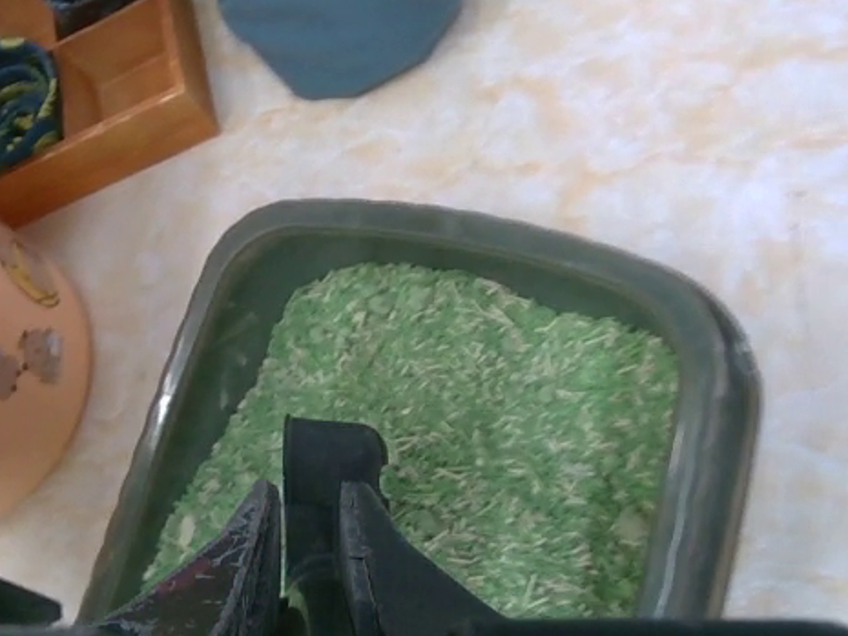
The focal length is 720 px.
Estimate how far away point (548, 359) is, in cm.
35.9
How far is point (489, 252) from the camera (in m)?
0.281
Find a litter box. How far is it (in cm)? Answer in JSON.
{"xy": [283, 246], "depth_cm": 32.9}
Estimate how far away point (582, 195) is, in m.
0.391
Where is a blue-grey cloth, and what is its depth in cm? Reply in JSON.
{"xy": [340, 22], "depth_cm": 41.7}
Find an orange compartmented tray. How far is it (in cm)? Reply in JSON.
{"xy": [137, 82], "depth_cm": 51.6}
